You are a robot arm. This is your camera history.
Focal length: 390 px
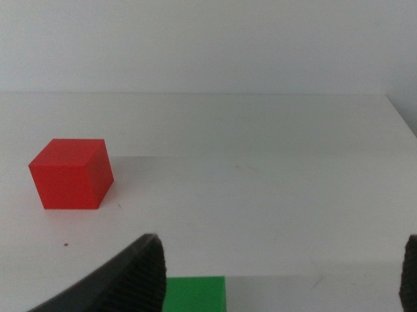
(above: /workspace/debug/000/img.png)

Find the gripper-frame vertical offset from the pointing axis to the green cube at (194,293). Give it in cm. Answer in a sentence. Move 8.2 centimetres down.
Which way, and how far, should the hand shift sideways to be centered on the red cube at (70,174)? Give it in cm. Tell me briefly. Just about 18.3 centimetres to the left.
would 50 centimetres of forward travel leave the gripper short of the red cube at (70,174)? No.
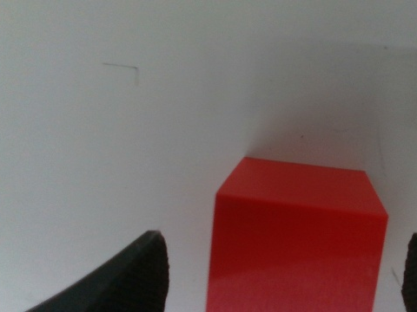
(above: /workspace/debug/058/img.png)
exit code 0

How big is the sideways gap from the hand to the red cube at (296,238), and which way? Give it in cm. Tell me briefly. 0.3 centimetres to the right.
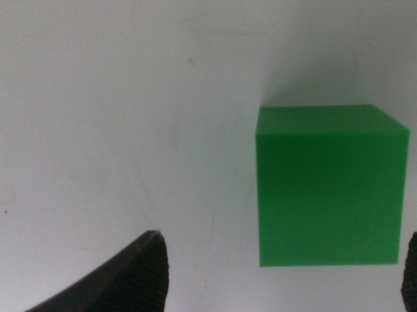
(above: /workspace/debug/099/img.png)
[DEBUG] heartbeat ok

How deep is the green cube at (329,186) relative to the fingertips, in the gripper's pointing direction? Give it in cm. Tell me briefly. 1.9 centimetres forward.
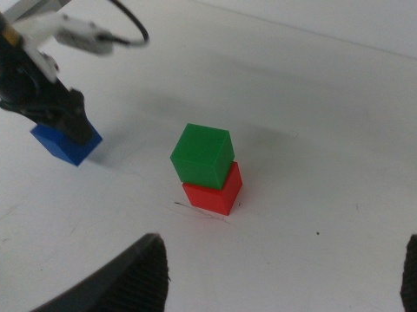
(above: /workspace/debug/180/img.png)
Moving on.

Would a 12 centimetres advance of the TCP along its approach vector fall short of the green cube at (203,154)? Yes.
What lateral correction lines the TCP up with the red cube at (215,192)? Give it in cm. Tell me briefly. Probably 6.3 centimetres to the left.
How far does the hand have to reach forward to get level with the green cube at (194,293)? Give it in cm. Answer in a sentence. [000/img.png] I'd say 8.7 centimetres.
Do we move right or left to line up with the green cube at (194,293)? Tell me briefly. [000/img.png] The green cube at (194,293)? left.
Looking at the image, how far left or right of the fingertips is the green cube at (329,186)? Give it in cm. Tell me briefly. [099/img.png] Looks like 1.6 centimetres to the right.
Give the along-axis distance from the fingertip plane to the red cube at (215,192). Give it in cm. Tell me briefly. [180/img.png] About 30.3 centimetres along the axis.
